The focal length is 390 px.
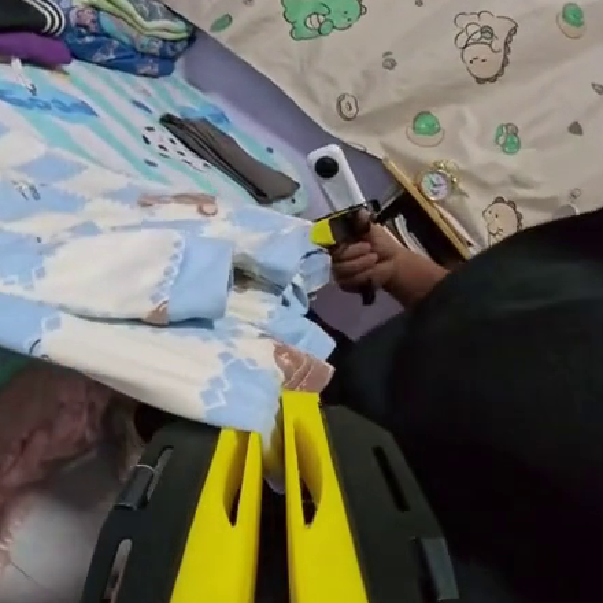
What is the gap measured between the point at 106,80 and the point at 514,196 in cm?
150.1

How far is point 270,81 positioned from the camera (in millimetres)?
1485

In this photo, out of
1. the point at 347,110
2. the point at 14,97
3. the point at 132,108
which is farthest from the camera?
the point at 347,110

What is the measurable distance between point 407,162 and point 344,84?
14.99 inches

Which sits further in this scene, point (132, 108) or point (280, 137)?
point (280, 137)

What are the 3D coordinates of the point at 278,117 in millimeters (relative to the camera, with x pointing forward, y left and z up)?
(1562, 84, 780)

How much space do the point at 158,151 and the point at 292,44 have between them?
2.524ft

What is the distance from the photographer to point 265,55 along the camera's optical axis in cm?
136.9

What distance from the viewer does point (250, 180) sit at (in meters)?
1.189

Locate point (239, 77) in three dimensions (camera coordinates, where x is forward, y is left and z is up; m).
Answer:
(1.524, 0.244, 0.966)

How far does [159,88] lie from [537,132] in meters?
1.455

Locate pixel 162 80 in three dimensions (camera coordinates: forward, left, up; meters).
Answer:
(1.480, 0.562, 0.973)

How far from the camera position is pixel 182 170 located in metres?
0.962

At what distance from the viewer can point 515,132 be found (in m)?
1.320

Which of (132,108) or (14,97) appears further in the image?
(132,108)

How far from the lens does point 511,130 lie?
1324 millimetres

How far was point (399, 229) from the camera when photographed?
3.870 ft

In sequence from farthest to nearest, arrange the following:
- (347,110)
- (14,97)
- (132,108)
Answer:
(347,110), (132,108), (14,97)

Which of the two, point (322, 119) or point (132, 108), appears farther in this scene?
point (322, 119)

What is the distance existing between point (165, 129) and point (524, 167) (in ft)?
4.209

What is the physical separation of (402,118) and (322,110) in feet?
0.988

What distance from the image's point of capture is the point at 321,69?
54.28 inches

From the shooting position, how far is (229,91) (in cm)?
156.8
